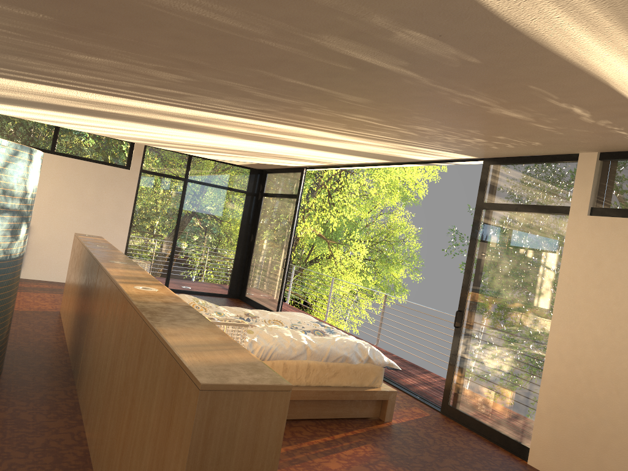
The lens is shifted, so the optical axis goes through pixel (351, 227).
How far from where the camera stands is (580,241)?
13.6ft

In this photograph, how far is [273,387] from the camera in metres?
1.76

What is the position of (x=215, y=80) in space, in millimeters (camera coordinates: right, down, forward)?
(-509, -551, 2026)

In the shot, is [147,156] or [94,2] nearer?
[94,2]

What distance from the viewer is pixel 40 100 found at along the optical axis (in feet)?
9.00

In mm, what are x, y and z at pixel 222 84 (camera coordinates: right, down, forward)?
(-503, -556, 2115)

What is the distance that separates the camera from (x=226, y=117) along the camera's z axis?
121 inches

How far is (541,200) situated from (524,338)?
1158mm

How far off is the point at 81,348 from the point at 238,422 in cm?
311

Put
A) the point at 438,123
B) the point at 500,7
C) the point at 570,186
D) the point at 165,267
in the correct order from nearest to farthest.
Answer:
the point at 500,7, the point at 438,123, the point at 570,186, the point at 165,267

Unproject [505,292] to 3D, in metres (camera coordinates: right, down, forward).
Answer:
(1.34, 0.57, 4.74)

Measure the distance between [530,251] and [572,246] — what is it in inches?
17.2

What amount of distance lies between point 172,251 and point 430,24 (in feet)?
29.6

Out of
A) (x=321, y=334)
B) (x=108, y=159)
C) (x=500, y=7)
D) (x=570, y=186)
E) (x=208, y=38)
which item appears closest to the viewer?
(x=500, y=7)

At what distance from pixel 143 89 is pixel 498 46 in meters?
1.53

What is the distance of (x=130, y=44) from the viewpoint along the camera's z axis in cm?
157

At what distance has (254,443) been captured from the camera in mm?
1745

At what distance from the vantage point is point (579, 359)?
13.1 feet

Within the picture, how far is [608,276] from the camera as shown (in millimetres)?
3911

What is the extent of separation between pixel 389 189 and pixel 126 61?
16824 mm

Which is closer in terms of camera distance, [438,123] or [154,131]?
[438,123]

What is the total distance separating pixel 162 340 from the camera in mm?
2131

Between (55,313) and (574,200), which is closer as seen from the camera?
(574,200)
